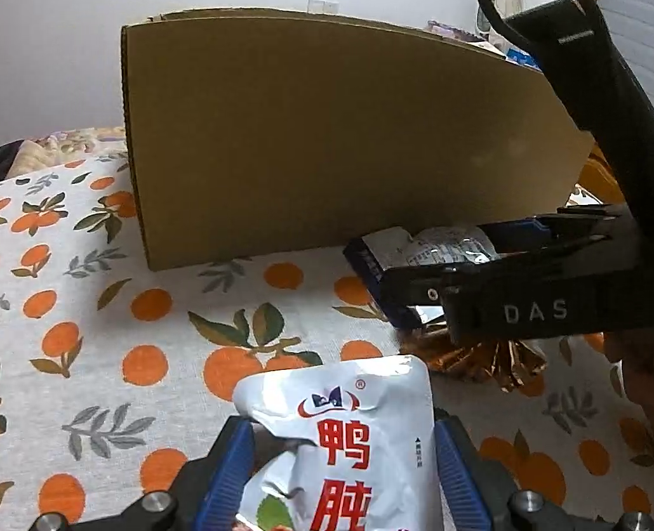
depth of the surface at x=376, y=199 ... 0.212 m
straight-line distance the surface at x=534, y=209 to the surface at x=406, y=435 ... 0.227 m
the surface at x=306, y=103 camera depth ... 0.162 m
the surface at x=387, y=34 depth (from camera) ... 0.149 m
camera-to-surface at x=451, y=70 distance ... 0.170 m
distant one of the surface at x=406, y=435, the surface at x=192, y=197 ... the surface at x=192, y=197
